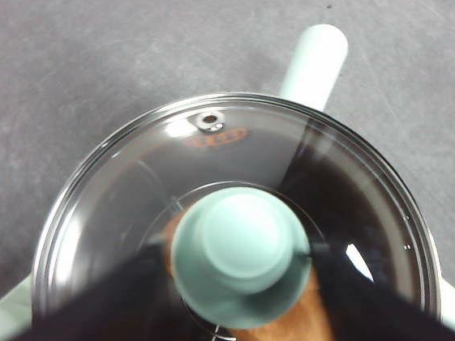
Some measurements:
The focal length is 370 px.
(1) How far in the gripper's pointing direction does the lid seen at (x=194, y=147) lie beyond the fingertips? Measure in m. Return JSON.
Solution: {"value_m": 0.066}
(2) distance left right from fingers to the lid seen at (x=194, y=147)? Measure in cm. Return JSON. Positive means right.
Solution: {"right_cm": -2.2}
